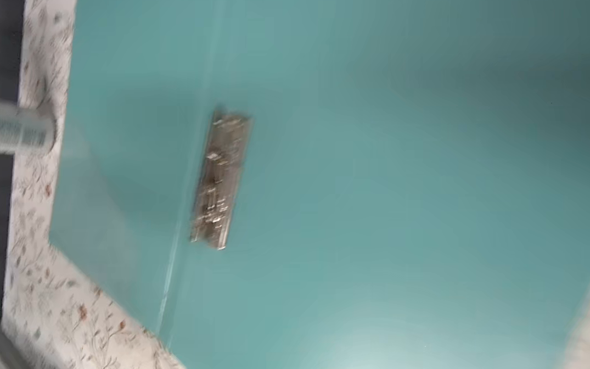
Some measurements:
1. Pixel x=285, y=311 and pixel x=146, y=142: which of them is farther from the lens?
pixel x=146, y=142
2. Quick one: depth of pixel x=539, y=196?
0.191 m
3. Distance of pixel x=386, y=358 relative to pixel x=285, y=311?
0.069 m
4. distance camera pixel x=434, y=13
0.215 m
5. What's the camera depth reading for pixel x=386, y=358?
0.222 m
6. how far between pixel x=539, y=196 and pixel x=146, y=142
0.295 m
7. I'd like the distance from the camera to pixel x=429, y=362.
0.211 m
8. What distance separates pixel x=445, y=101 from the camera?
0.211 m
